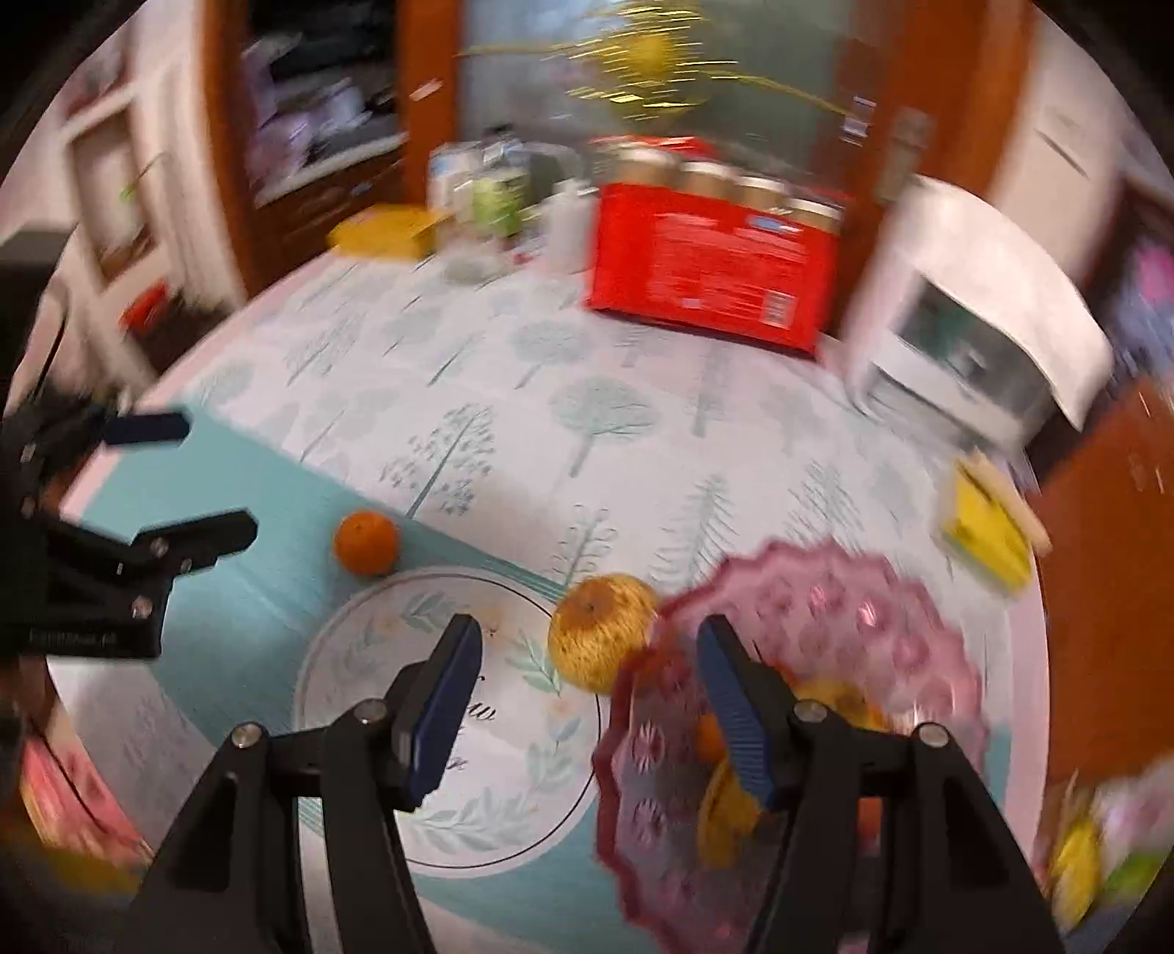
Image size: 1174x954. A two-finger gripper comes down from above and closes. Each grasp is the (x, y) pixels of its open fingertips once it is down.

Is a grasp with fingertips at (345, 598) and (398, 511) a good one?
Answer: Yes

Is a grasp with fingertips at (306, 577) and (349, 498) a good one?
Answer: No

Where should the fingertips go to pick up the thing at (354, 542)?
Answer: [[334, 579], [411, 527]]

